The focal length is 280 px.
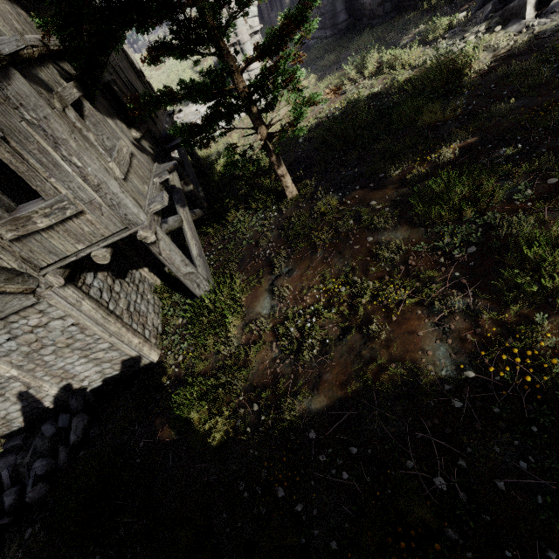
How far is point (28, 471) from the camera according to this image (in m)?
6.81

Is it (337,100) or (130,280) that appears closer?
(130,280)

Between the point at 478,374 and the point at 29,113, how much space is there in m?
6.91

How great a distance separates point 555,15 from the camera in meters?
7.04

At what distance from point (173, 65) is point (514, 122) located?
95.7ft

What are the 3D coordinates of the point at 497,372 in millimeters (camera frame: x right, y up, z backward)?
(2673, -1141, -3428)

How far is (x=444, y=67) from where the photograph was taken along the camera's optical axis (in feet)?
26.0

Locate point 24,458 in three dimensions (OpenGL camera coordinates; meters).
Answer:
(-6.43, -4.50, -7.04)

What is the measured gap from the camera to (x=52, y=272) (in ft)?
17.3

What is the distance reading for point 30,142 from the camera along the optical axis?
409 cm

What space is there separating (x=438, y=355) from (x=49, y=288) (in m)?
6.92

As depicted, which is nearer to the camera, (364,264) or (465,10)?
(364,264)

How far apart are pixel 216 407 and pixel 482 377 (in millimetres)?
4180

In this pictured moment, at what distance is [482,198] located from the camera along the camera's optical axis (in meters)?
4.74

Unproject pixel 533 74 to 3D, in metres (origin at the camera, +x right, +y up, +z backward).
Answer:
(5.54, 4.47, -6.10)

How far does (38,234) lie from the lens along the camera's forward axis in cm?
492

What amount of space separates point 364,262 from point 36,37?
670 centimetres

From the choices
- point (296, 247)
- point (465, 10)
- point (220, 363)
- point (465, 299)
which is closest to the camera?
point (465, 299)

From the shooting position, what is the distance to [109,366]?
718 cm

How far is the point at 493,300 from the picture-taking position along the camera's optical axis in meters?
3.93

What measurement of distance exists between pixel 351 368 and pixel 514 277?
104 inches

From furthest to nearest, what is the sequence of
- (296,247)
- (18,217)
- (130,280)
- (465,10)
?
1. (465,10)
2. (130,280)
3. (296,247)
4. (18,217)

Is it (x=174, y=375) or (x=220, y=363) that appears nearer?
(x=220, y=363)
